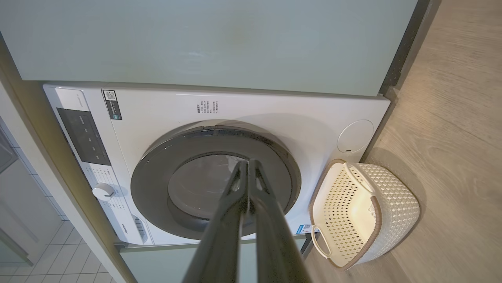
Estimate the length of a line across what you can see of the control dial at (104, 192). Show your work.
Actual size ≈ 5.6 cm
Edges: (96, 184), (110, 198)
Size in the image = sqrt((110 - 96)^2 + (198 - 184)^2) = 20 px
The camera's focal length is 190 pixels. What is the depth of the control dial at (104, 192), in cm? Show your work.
Depth = focal length * actual size / size in the image = 190 * 5.6 / 20 = 53.2 cm
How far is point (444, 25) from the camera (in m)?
0.39
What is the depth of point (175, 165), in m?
0.49
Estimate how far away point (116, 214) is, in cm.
62.1
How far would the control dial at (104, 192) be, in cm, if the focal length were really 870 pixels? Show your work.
Depth = focal length * actual size / size in the image = 870 * 5.6 / 20 = 243.6 cm
